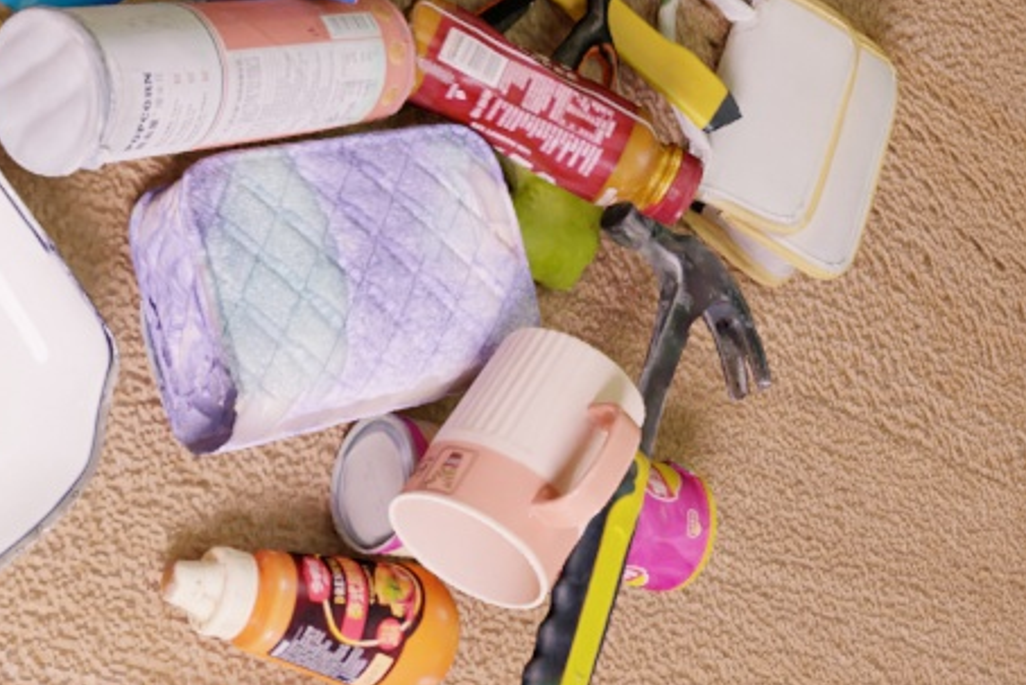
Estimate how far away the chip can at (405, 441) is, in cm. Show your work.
Edges: (331, 476), (715, 525)
True size parallel to the image plane: about 20.0 cm
Size in pixels = sqrt((715 - 331)^2 + (525 - 476)^2) = 387 px
Focal length: about 2070 px
Depth = focal length * true size / size in pixels = 2070 * 20.0 / 387 = 107.0 cm
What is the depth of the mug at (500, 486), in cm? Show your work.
Edges: (601, 351), (448, 586)
True size parallel to the image plane: about 13.0 cm
Size in pixels = sqrt((601 - 448)^2 + (586 - 351)^2) = 280 px
Depth = focal length * true size / size in pixels = 2070 * 13.0 / 280 = 96.1 cm
